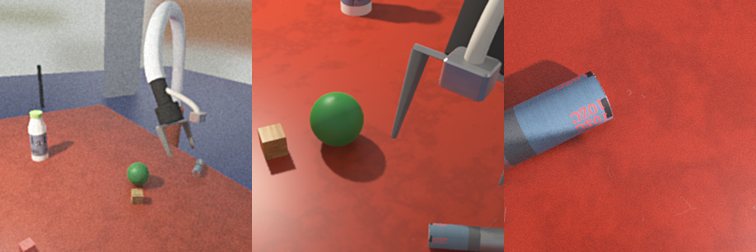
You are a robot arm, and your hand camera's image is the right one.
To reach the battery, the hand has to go left.
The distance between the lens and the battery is 5 inches.
